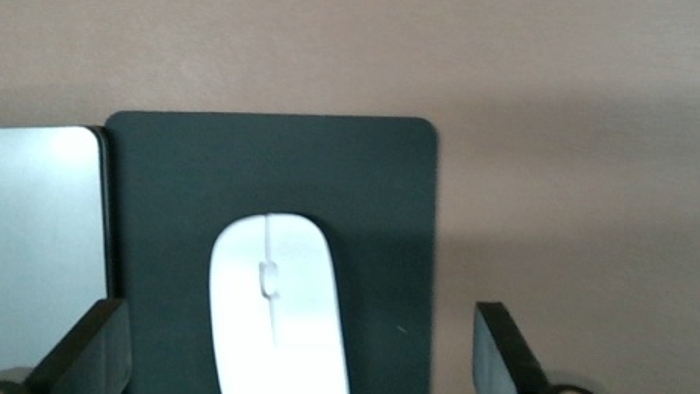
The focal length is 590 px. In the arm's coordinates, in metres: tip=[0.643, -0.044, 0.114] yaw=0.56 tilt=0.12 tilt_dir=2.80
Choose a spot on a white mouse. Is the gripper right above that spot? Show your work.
White mouse: pixel (281, 334)
Going straight down, the gripper lands at: (336, 244)
Offset right in the picture ≈ -0.025 m
Offset up in the picture ≈ -0.038 m
Picture right, in the arm's axes = (cos(yaw), sin(yaw)) = (cos(0.56), sin(0.56)) = (0.847, 0.531)
Picture up, in the arm's axes = (-sin(yaw), cos(yaw)) = (-0.531, 0.847)
Move = offset right × picture right + offset up × picture up = -0.025 × (0.847, 0.531) + (-0.038) × (-0.531, 0.847) = (-0.001, -0.045) m
New position = tip + move = (0.643, -0.044) + (-0.001, -0.045) = (0.642, -0.089) m
Distance to move = √((-0.001)² + (-0.045)²) = 0.045 m
Lined up (within 0.02 m)? 0.045 ≥ 0.02, so no
